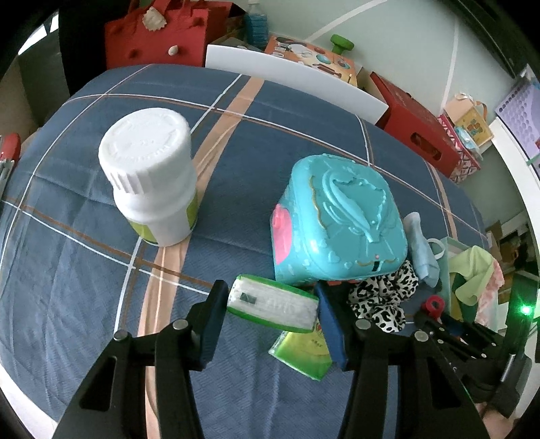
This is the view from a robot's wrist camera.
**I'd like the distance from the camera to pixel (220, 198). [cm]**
18.6

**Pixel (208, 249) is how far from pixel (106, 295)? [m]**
0.100

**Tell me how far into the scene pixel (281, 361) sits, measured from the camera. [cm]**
13.4

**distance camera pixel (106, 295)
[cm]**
12.5

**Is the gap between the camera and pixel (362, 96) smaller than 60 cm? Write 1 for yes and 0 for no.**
1

